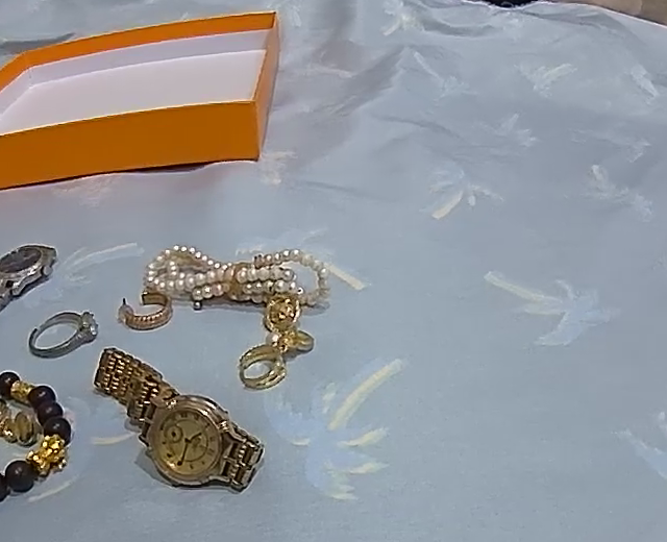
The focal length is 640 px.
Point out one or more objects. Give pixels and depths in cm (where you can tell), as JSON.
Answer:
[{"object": "pearl bracelet", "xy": [243, 279]}, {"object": "silver ring", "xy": [65, 331]}, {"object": "gold watch", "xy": [186, 418], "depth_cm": 15.3}]

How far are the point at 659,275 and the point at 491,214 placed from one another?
78mm

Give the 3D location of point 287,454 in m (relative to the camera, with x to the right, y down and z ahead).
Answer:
(-0.012, 0.048, 0.162)

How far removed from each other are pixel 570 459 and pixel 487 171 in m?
0.188

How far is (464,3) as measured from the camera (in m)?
0.515

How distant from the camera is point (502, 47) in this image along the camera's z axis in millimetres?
477

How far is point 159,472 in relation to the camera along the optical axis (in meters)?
0.156

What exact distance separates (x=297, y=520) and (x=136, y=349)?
3.38 inches

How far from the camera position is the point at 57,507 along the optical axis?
0.145m

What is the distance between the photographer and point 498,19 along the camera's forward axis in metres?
0.492

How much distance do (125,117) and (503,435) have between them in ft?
0.752

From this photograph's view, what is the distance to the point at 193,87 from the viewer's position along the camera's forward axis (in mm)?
431

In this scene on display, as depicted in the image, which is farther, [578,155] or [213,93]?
[213,93]

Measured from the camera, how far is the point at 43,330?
0.209 m

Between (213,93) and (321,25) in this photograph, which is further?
(321,25)

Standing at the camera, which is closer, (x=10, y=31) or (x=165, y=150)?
(x=165, y=150)

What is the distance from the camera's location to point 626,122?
417 mm

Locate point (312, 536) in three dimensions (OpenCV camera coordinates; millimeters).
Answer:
(-5, 61, 141)
